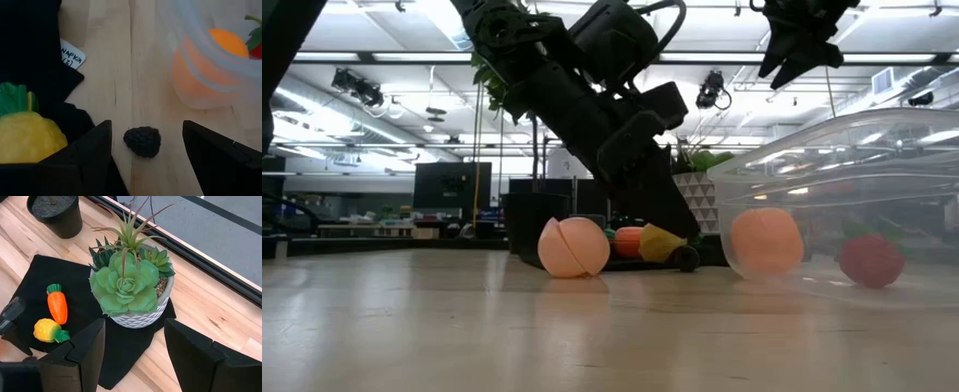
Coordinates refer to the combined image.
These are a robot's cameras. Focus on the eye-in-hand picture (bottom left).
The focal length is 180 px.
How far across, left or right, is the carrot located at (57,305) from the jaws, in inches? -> 5.8 in to the left to line up with the carrot located at (57,305).
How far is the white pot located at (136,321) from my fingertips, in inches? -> 7.7 in away.
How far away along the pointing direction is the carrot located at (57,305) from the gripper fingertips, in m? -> That'd be 0.255 m.
